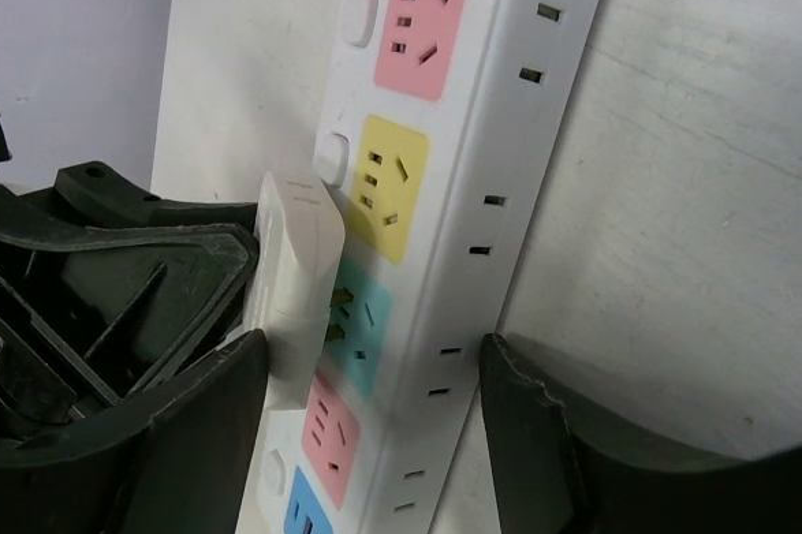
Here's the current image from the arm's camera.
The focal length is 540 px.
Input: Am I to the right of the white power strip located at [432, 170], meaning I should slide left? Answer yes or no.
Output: No
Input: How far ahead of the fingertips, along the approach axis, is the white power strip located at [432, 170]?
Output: 1.9 cm
